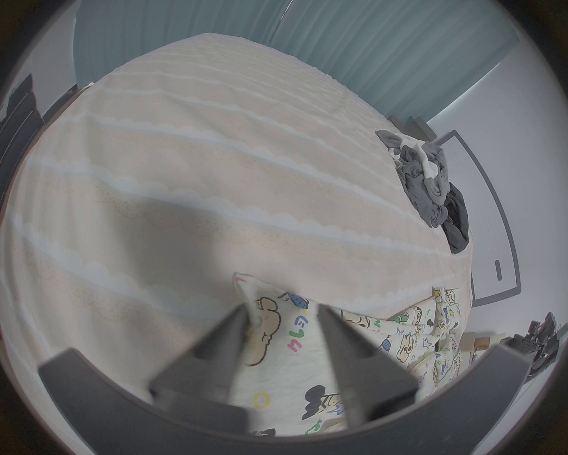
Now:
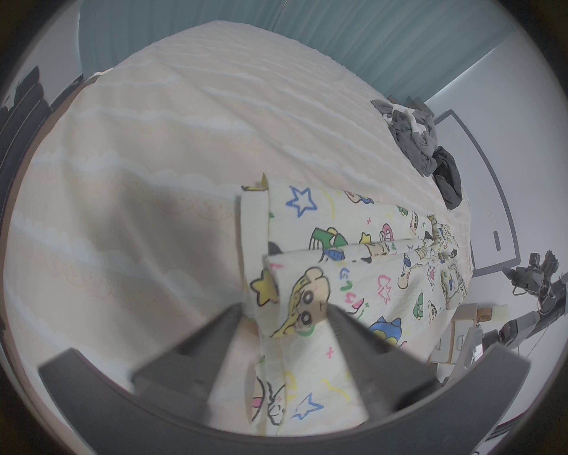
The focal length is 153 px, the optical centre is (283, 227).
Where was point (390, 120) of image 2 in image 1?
[397, 157]
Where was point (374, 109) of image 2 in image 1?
[380, 144]
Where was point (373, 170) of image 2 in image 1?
[377, 275]
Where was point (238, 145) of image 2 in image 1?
[159, 330]
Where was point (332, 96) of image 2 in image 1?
[330, 140]
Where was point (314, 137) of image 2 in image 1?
[292, 261]
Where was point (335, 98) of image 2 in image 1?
[335, 144]
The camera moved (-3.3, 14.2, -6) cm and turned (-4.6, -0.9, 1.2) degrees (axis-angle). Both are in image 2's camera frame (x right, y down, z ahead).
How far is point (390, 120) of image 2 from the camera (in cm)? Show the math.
In image 1: (397, 157)
Lens distortion: too large to triangulate
Depth ≈ 44.0 cm
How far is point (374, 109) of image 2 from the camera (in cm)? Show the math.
In image 1: (380, 144)
Lens distortion: too large to triangulate
Depth ≈ 44.3 cm
